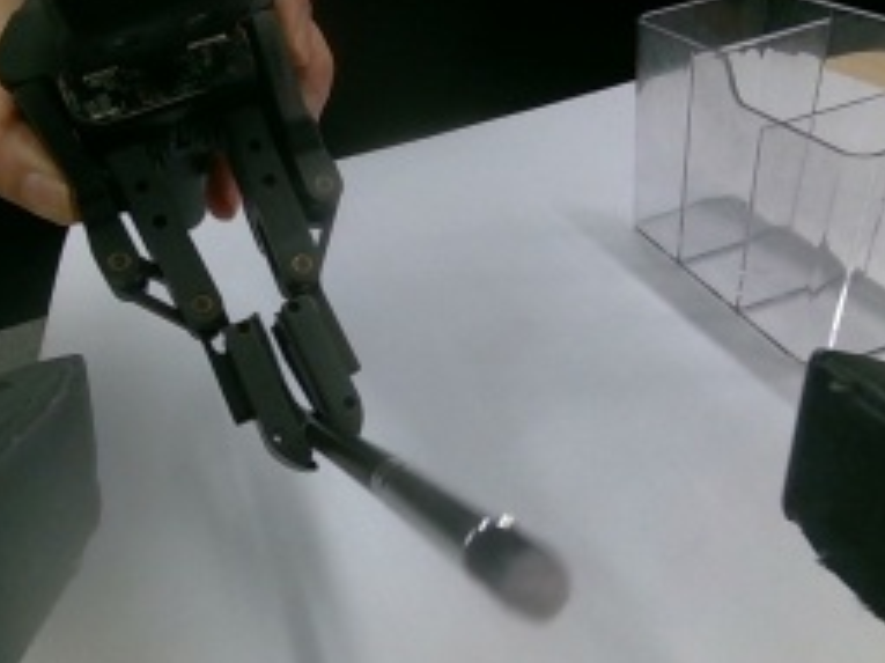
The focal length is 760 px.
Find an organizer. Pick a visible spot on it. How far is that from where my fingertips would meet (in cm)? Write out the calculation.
Where the fingertips would meet: at (433, 379), depth: about 11.2 cm
Organizer: at (827, 116), depth: about 27.3 cm
Ahead = object depth - fingertip depth = 27.3 - 11.2 = 16.1 cm
Right of the fingertips: about 15.7 cm
Down from the fingertips: about -8.7 cm
Distance = sqrt(ahead^2 + right^2 + down^2) = sqrt(16.1^2 + 15.7^2 + (-8.7)^2) = 24.1 cm
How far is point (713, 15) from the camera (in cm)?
30.8
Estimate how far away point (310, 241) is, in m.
0.188
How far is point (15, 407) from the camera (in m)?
0.078
